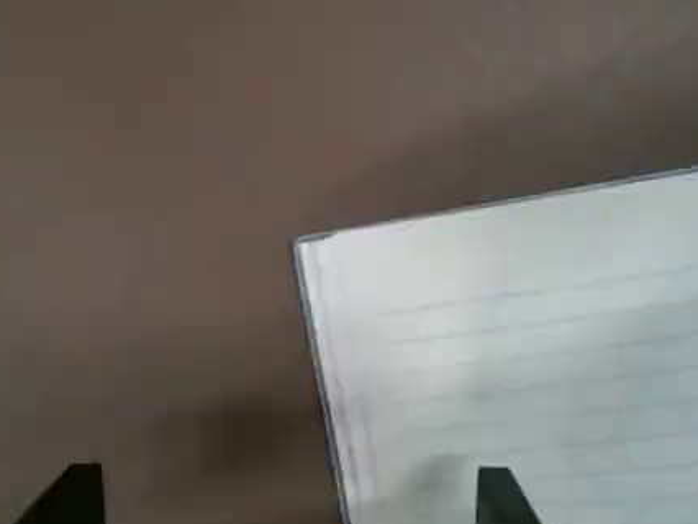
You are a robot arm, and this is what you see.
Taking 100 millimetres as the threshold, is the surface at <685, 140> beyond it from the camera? yes
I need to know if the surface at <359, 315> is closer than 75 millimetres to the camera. no
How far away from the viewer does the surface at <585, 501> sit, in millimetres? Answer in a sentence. Seen from the camera, the surface at <585, 501> lies at a depth of 172 millimetres.
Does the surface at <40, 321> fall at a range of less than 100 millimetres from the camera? no
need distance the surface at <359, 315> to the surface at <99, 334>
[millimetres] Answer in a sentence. The actual distance between the surface at <359, 315> and the surface at <99, 334> is close to 74 millimetres.
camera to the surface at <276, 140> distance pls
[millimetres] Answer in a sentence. The surface at <276, 140> appears at a camera distance of 172 millimetres.
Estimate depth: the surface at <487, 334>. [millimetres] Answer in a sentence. Along the camera's viewing axis, the surface at <487, 334> is 169 millimetres out.
